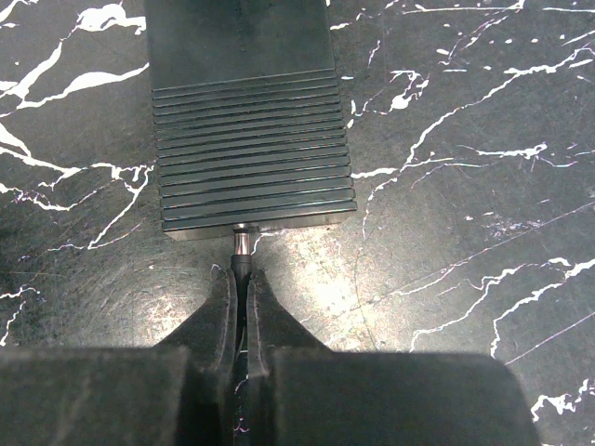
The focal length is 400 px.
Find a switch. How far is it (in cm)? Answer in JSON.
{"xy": [249, 149], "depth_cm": 13.6}
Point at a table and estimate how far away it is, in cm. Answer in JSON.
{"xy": [458, 279], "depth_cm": 15.5}
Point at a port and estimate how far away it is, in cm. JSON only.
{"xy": [242, 233], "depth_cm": 14.2}
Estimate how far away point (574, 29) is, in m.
0.165
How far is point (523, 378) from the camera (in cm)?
15.1
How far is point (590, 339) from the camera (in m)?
0.152
